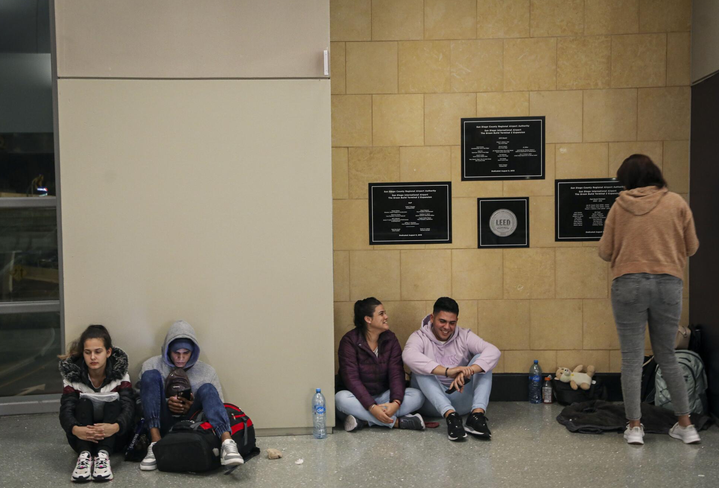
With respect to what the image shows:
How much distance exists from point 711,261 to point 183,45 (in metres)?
3.88

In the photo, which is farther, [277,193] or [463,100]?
[463,100]

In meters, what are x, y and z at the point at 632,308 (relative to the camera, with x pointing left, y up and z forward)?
(-1.68, -0.40, 4.03)

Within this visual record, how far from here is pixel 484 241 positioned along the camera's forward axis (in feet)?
17.0

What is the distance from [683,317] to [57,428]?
15.6 ft

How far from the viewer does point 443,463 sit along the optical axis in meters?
3.83

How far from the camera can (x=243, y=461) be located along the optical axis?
3.62 metres

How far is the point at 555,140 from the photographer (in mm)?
5161

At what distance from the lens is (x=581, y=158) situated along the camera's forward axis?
16.9 ft

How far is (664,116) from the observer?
5.11m

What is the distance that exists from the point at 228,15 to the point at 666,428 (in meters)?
3.92

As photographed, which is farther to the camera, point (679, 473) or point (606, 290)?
point (606, 290)

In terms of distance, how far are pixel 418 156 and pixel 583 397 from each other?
2250 mm

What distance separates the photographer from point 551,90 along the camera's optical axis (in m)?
5.14

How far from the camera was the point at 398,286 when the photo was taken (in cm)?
520

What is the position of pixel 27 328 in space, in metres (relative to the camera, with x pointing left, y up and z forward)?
(2.58, -0.65, 5.08)

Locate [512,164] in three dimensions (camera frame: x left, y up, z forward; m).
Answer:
(-1.21, 0.62, 5.16)

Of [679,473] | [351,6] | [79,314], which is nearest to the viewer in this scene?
[679,473]

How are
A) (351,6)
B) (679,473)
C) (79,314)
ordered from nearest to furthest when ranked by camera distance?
1. (679,473)
2. (79,314)
3. (351,6)

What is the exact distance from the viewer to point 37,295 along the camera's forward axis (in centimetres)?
508

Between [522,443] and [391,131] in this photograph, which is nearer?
[522,443]

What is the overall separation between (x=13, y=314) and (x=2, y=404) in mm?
679

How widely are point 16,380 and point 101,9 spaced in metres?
2.90
